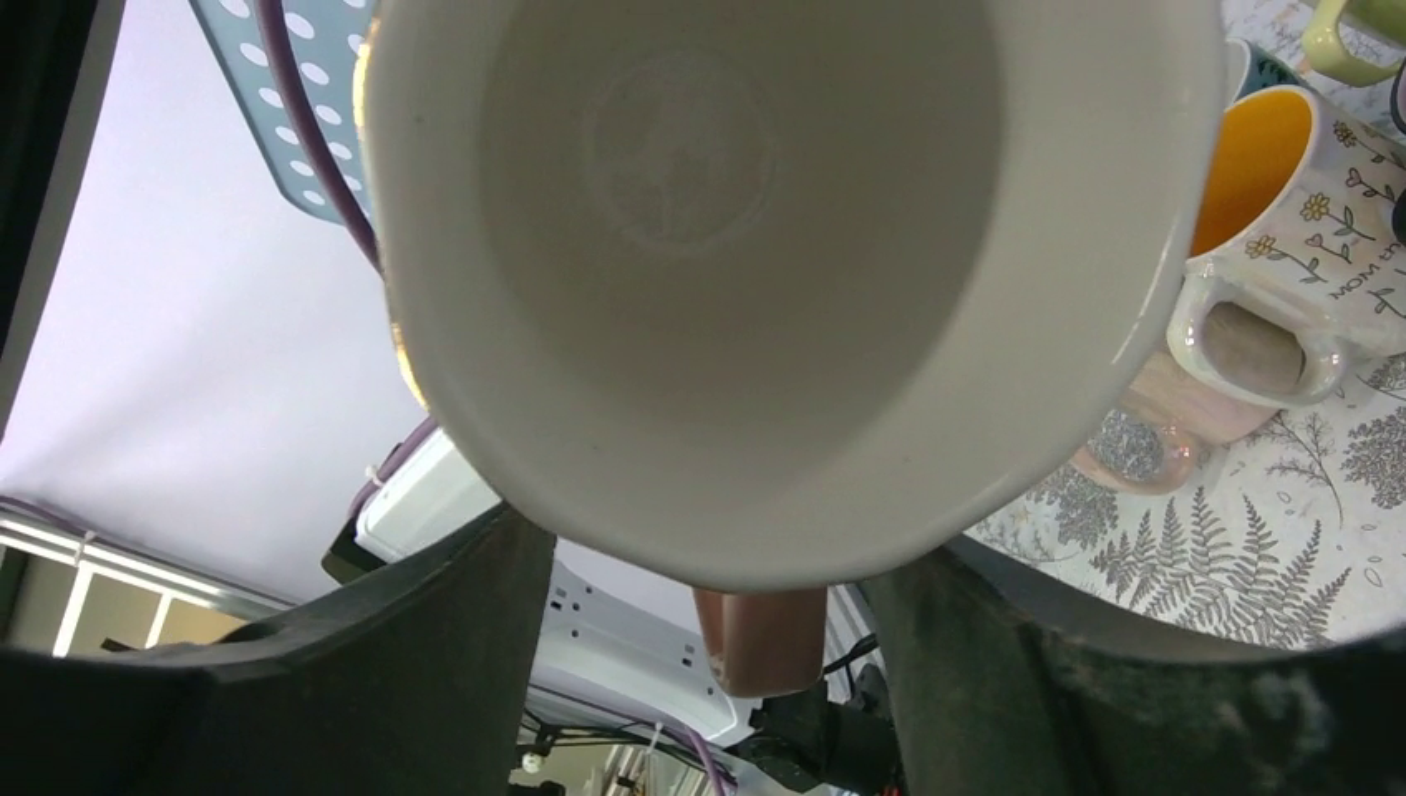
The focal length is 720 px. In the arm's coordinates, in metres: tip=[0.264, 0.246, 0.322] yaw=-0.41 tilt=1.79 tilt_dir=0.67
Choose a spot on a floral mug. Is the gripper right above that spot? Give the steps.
Floral mug: pixel (1270, 216)
Spot straight below the gripper: right of the picture
Gap right in the picture: about 0.136 m (measured parallel to the ground, though from here the point appears left of the landing spot)
Gap up in the picture: about 0.173 m
Picture right, in the arm's axes = (cos(yaw), sin(yaw)) = (cos(-0.41), sin(-0.41)) = (0.917, -0.399)
Picture up, in the arm's axes = (-sin(yaw), cos(yaw)) = (0.399, 0.917)
Move = gap right * picture right + gap up * picture up = 0.136 * (0.917, -0.399) + 0.173 * (0.399, 0.917) = (0.194, 0.104) m
New position = tip + move = (0.264, 0.246) + (0.194, 0.104) = (0.458, 0.350) m
Distance to move = sqrt(0.194^2 + 0.104^2) = 0.220 m
Lined up (within 0.02 m)? 0.220 >= 0.02, so no
